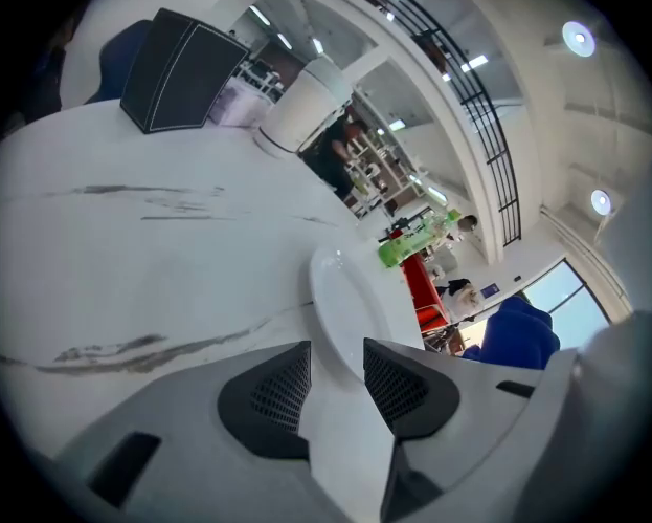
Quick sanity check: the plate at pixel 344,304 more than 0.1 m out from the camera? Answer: Yes
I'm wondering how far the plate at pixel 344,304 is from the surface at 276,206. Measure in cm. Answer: Best guess: 14.6 cm.
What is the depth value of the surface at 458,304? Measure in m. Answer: About 3.166 m.
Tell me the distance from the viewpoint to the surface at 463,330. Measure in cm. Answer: Roughly 309.3 cm from the viewpoint.
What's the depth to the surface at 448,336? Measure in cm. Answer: It's about 266.2 cm away.
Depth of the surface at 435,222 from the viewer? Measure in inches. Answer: Around 12.3 in.
